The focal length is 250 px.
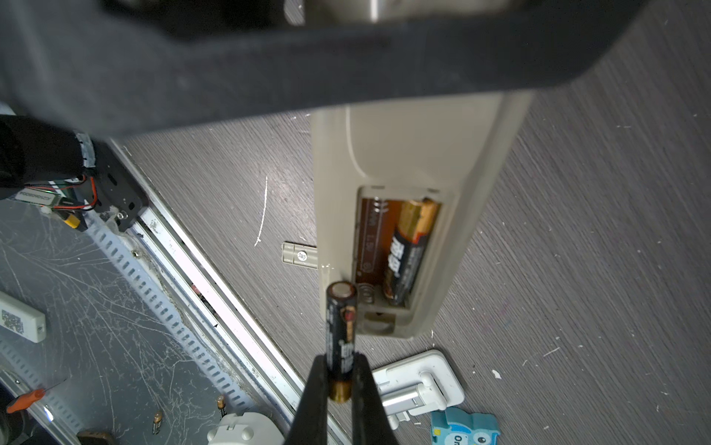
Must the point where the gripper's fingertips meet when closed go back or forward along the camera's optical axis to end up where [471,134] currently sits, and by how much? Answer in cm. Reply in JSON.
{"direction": "back", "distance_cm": 4.1}

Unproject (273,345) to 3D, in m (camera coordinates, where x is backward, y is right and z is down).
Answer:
(-0.325, -0.086, 0.147)

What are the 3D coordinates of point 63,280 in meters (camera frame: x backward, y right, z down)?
(-0.372, -0.414, 0.077)

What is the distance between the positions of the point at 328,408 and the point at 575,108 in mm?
399

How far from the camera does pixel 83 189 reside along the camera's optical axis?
0.304 metres

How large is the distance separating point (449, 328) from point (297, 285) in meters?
0.175

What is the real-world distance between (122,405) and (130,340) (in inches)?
5.80

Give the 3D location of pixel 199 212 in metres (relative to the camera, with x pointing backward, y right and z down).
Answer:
(-0.295, -0.165, -0.014)

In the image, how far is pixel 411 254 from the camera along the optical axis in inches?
2.95

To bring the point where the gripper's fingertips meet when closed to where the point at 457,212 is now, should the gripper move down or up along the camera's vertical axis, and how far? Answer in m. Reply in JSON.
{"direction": "up", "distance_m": 0.053}

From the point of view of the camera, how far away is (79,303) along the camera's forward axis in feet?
1.242

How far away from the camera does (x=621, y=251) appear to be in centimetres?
21.4

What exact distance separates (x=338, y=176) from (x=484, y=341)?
11.10 inches

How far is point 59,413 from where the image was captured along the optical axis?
0.473 m

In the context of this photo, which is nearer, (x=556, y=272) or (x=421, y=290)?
(x=421, y=290)

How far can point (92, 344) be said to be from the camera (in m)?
0.399

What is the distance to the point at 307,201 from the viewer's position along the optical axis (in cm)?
26.2

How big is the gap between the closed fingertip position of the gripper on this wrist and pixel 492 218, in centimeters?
20.4

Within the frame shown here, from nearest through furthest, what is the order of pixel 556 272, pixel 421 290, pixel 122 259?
pixel 421 290 → pixel 556 272 → pixel 122 259

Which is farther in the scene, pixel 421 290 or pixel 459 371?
pixel 459 371

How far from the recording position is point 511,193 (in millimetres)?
220

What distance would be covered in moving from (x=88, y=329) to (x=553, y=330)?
2.052 feet

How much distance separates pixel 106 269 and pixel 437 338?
44.1 cm

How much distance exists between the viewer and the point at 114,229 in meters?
0.314

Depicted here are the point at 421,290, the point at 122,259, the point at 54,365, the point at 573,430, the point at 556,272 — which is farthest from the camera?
the point at 54,365

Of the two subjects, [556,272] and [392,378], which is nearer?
[556,272]

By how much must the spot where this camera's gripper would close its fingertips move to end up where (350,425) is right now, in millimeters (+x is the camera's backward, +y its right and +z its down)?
(-239, 16, 200)
